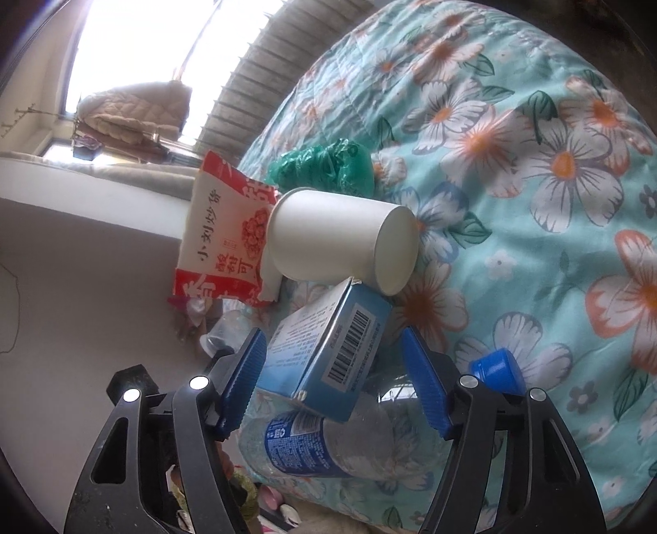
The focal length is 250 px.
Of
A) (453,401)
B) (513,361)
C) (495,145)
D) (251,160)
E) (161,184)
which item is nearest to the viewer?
(453,401)

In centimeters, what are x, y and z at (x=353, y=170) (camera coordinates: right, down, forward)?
(1.3, -7.3, 17.7)

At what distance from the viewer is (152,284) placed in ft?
3.941

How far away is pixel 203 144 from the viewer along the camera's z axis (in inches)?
79.53

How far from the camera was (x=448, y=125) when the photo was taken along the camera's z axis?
147mm

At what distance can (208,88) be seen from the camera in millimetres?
1553

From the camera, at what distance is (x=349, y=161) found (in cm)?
17.8

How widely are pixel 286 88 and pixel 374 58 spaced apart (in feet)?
6.999

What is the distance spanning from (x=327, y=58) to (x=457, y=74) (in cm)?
27.0

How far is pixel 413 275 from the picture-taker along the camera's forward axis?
0.161 meters

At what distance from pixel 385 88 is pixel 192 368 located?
1.701 meters

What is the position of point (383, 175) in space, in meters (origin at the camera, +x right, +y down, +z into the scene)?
(0.040, -0.078, 0.196)

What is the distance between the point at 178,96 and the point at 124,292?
4.644 feet

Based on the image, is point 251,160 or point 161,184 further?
point 161,184

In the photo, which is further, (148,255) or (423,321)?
(148,255)

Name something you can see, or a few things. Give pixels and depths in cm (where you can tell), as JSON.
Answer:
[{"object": "blue cap", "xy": [495, 369], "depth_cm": 8.5}, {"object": "clear bottle", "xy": [328, 443]}, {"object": "blue box", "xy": [325, 349], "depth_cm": 11.3}, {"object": "cup", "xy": [341, 238], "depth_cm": 13.8}]

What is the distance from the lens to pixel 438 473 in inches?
4.52

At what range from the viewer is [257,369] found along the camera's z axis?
0.104 m
